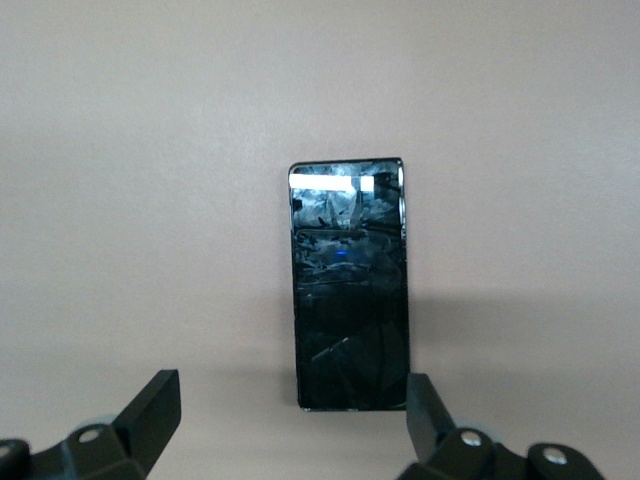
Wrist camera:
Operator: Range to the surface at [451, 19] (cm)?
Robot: 24.3 centimeters.
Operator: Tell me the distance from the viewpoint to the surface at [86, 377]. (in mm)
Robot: 257 millimeters.
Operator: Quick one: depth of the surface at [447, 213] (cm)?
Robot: 24.5 centimeters.
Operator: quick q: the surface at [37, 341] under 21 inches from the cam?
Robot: Yes.
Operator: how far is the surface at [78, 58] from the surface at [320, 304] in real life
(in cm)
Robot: 22.6 centimeters.
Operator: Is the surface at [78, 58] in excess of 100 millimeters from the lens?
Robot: Yes.
